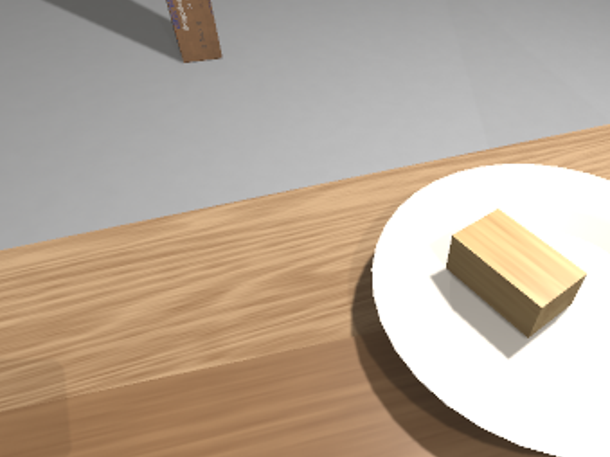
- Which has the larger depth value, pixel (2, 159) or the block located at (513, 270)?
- Pixel (2, 159).
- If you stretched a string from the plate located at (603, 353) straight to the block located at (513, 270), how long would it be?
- About 6.5 centimetres.
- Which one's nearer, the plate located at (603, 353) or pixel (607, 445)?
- Pixel (607, 445).
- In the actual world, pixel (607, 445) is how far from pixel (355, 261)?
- About 16.7 centimetres.
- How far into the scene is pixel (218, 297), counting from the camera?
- About 28.9 centimetres.
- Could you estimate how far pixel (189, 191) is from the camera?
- About 160.2 centimetres.
